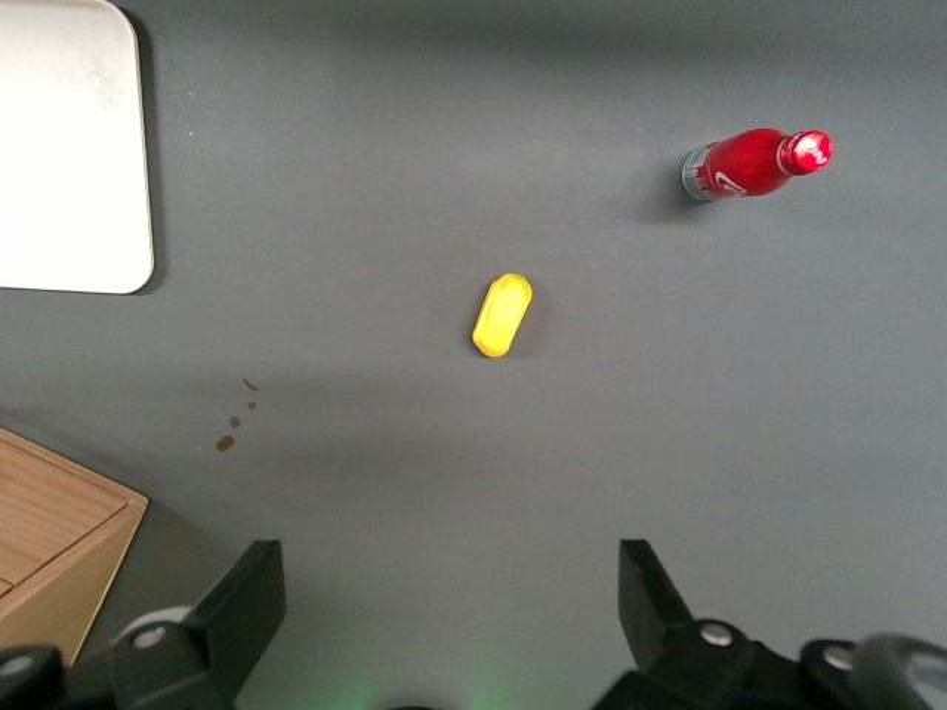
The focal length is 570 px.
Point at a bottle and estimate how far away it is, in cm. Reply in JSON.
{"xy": [750, 163], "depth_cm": 42.5}
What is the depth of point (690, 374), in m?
0.593
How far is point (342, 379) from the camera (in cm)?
59.3
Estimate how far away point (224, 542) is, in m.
0.632
